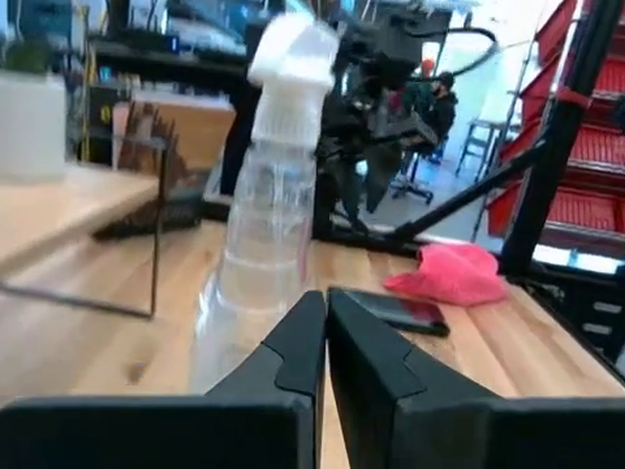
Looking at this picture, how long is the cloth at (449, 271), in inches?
6.3 inches
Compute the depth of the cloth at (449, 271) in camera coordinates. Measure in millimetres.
608 millimetres
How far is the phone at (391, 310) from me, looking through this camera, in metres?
0.540 metres
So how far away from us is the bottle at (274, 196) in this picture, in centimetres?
17.9 centimetres
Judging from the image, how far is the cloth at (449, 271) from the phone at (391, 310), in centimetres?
13.0 centimetres
